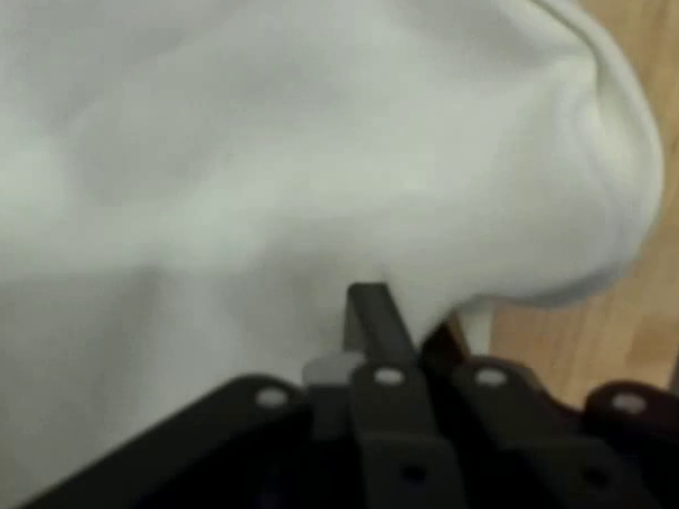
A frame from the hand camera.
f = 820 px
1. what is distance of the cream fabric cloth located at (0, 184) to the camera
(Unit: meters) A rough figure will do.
0.18 meters
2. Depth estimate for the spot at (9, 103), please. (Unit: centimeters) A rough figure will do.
18 centimeters
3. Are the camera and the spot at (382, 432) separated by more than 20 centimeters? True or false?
False
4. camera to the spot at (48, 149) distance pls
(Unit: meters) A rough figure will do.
0.19 meters
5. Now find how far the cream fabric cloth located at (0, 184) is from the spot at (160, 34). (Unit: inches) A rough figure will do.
2 inches
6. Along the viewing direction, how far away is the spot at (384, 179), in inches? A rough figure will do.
7 inches
